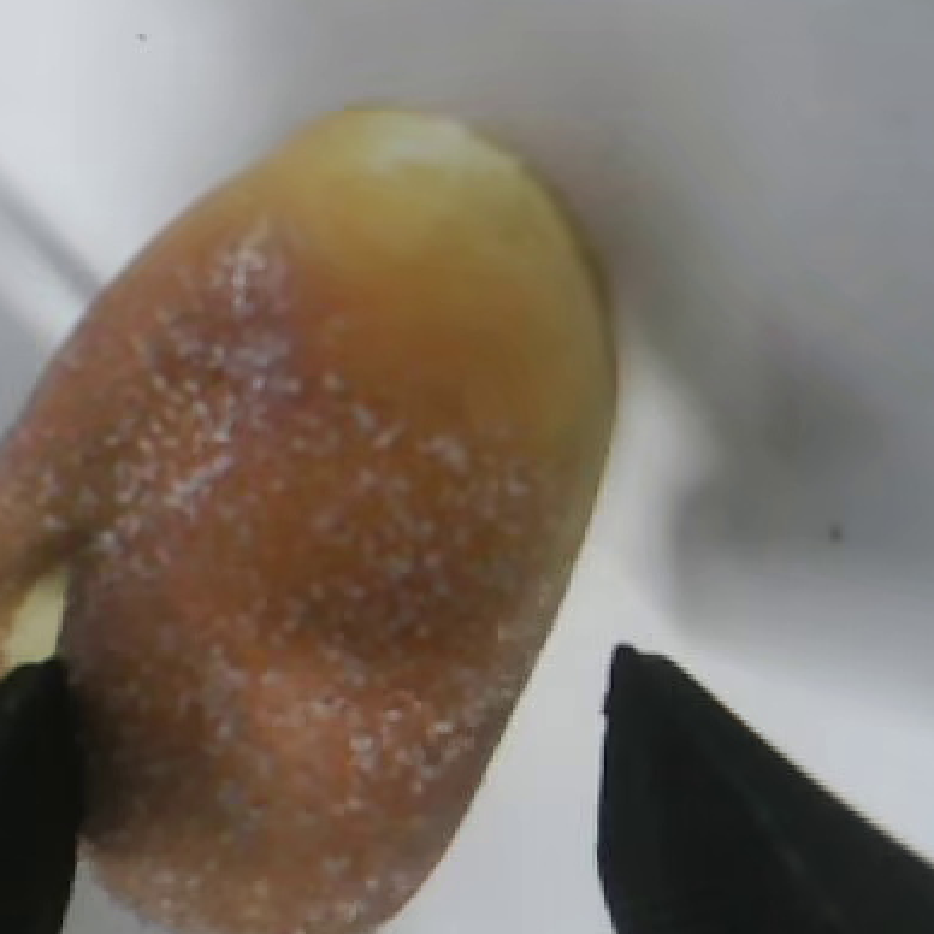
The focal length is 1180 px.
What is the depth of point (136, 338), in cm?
10.4
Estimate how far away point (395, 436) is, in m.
0.10
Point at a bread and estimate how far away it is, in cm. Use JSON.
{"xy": [299, 538], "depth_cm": 10.2}
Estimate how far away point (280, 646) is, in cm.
10.4
